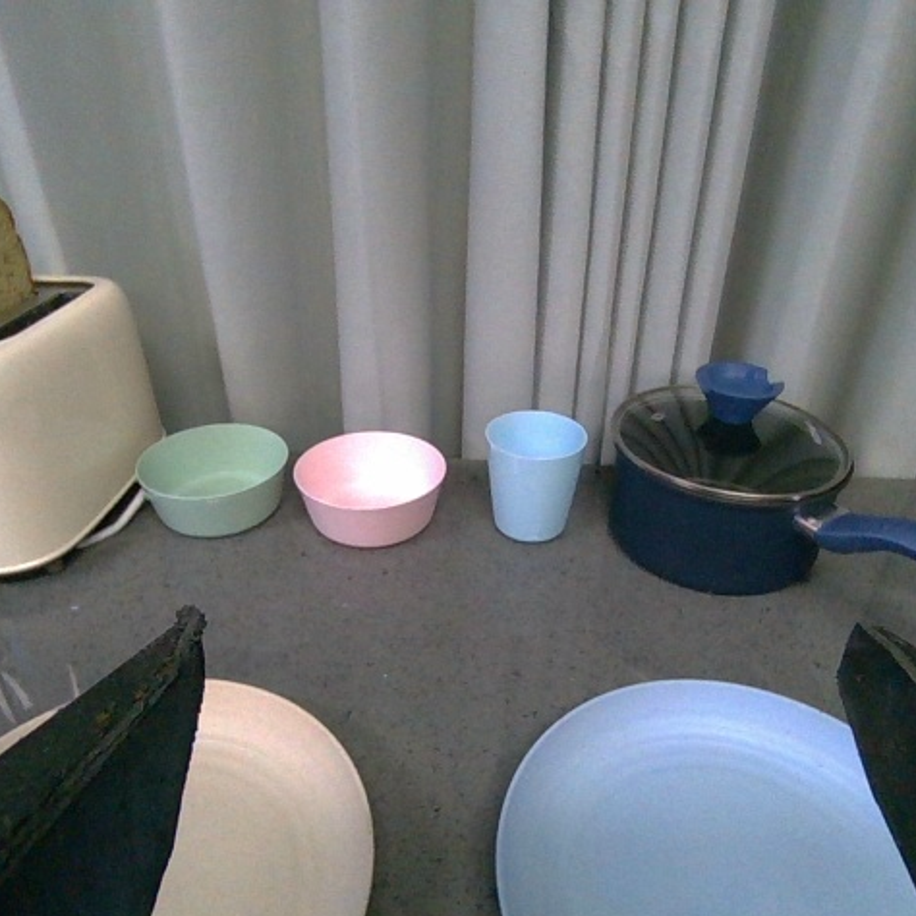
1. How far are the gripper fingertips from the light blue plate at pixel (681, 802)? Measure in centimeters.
34.1
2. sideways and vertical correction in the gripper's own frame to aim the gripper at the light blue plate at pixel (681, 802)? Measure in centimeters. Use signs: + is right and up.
[10.7, -27.0]
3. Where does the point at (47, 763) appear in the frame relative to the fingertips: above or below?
below
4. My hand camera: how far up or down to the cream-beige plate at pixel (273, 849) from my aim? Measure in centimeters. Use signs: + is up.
-26.2
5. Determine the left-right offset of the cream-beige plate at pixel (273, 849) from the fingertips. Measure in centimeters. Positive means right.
-9.3
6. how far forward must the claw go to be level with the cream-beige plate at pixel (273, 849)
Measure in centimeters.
14.6
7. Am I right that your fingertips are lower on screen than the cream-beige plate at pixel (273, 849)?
no
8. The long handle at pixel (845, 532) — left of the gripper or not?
no
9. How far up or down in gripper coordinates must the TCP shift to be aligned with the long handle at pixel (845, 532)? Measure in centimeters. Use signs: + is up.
-20.1
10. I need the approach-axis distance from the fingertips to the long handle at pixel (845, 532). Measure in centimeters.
32.0
